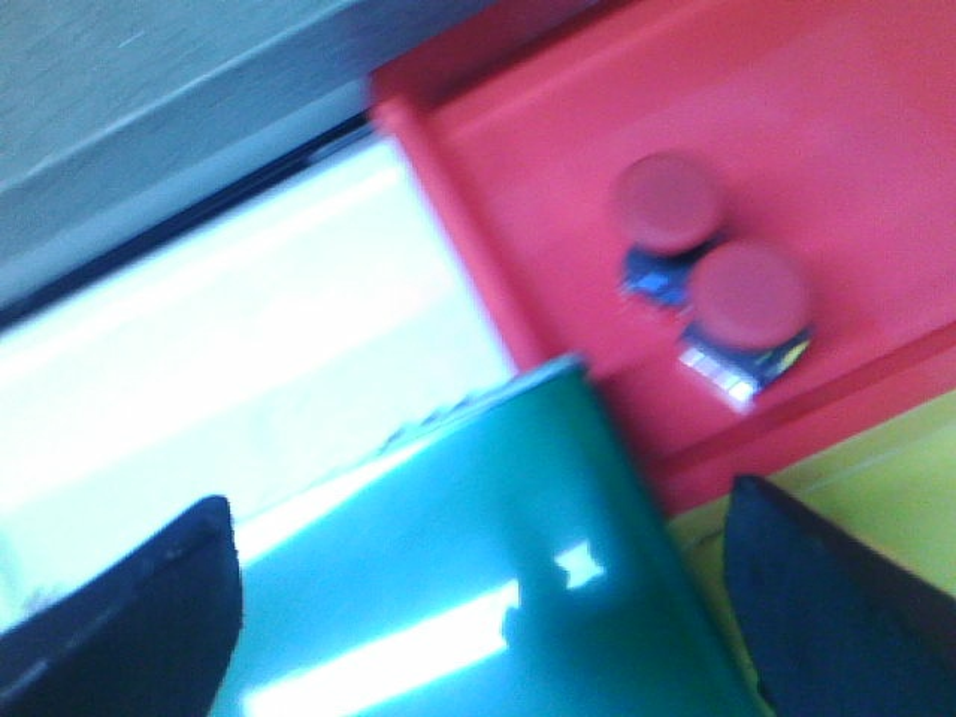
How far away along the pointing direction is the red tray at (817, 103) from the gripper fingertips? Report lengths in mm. 251
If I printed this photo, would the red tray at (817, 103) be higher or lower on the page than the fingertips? higher
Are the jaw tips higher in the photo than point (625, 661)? yes
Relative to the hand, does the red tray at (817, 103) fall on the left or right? right
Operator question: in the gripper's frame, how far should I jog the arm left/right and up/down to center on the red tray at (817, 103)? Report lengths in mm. right by 149, then up by 54
